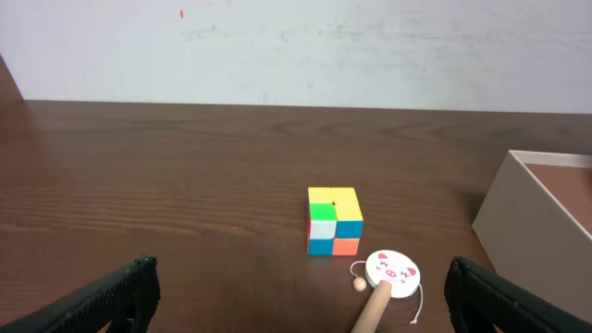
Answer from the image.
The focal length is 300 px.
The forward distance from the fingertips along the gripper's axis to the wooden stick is 10cm.
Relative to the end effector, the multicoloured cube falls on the right.
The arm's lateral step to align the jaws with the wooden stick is 6cm right.
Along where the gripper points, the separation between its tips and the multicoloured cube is 16cm.
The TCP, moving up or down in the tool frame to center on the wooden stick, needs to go 14cm down.
